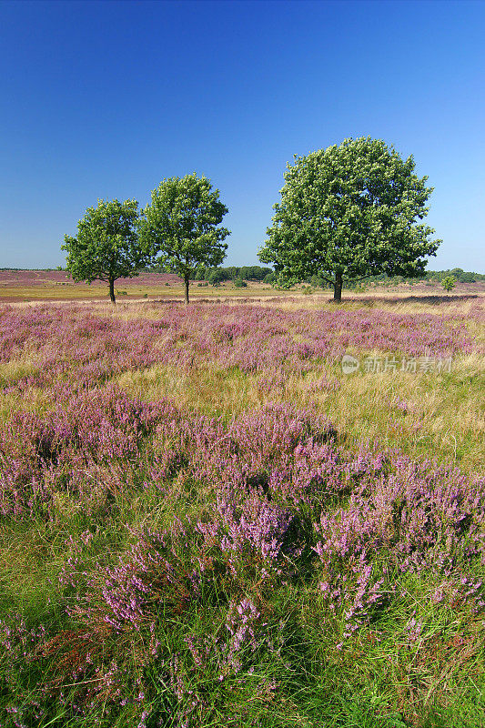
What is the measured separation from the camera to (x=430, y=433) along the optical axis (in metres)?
3.37

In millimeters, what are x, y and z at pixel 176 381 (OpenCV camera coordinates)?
(-1027, 278, 4691)

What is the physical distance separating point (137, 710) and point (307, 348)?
20.0 ft

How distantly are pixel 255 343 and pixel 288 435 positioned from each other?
4.42 meters

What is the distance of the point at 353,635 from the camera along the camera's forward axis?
1.49m

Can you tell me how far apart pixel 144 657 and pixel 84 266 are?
34436 millimetres

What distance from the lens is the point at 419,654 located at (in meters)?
1.40

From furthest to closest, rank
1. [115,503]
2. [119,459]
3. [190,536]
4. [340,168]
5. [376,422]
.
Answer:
[340,168]
[376,422]
[119,459]
[115,503]
[190,536]

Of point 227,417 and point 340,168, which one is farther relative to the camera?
point 340,168

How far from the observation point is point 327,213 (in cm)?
1933

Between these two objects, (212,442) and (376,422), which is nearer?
(212,442)

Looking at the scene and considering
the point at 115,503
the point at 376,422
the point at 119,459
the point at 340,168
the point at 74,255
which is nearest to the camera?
the point at 115,503

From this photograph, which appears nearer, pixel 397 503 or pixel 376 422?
pixel 397 503

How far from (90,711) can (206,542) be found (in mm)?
775

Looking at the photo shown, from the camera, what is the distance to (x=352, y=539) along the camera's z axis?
5.86 feet

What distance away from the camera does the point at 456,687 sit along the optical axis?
127 centimetres

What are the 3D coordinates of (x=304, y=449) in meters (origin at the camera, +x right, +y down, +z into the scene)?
(0.54, 0.75, 2.62)

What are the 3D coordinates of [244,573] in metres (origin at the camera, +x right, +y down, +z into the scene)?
(0.01, 1.17, 1.67)

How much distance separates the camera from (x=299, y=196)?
2042cm

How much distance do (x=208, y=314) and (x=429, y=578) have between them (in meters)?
11.6

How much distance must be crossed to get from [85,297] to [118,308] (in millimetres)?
56697

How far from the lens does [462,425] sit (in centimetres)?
357

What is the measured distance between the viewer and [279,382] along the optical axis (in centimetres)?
479
